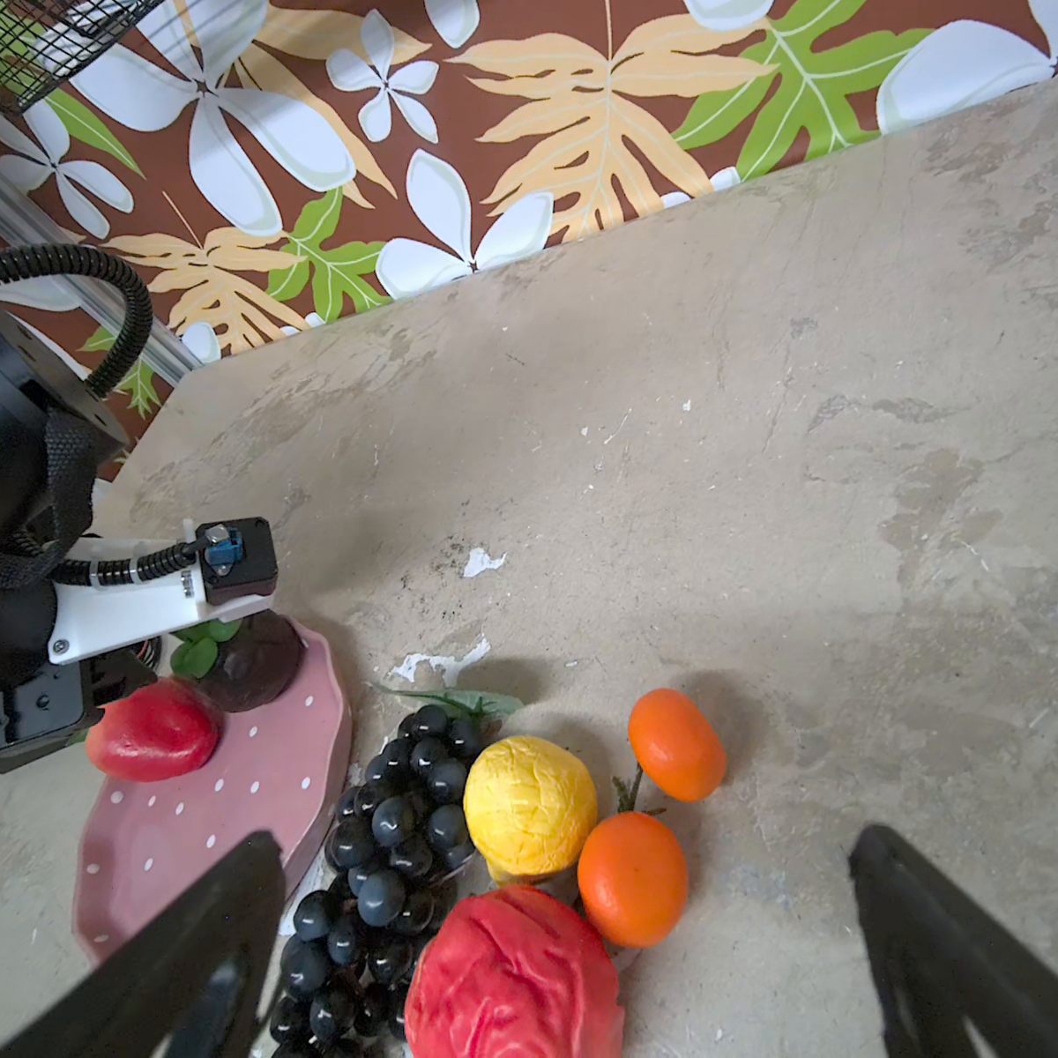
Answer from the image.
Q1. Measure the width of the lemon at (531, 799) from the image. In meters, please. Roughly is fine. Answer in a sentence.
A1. The estimated width of the lemon at (531, 799) is 0.05 m.

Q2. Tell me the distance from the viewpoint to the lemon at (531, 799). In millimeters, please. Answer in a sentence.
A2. Along the camera's viewing axis, the lemon at (531, 799) is 238 mm out.

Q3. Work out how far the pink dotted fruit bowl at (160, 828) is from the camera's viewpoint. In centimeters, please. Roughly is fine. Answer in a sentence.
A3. The depth of the pink dotted fruit bowl at (160, 828) is 37 cm.

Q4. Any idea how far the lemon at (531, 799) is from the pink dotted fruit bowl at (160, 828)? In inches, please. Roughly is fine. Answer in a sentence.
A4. A straight line from the lemon at (531, 799) to the pink dotted fruit bowl at (160, 828) would be 11 in long.

